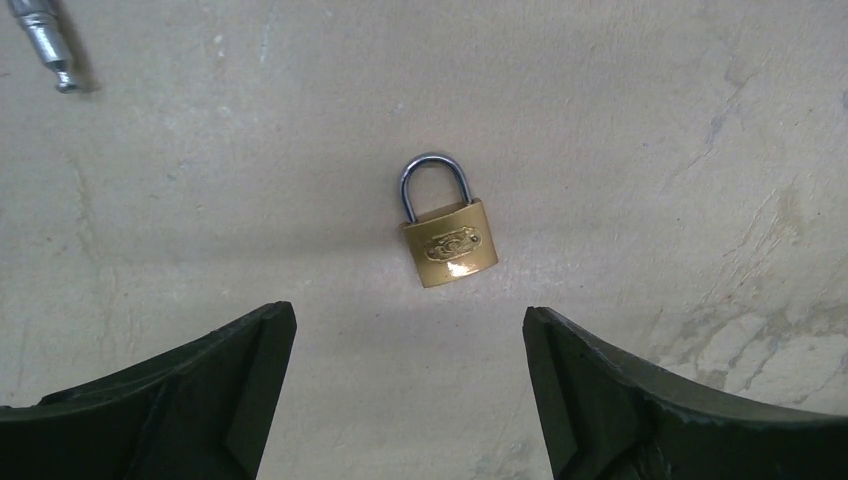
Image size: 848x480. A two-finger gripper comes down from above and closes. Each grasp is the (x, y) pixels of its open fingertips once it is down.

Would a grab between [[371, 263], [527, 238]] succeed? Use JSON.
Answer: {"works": true}

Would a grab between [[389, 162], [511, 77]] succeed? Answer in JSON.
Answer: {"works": false, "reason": "misses"}

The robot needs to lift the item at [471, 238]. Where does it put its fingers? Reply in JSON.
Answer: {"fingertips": [[386, 265], [503, 193]]}

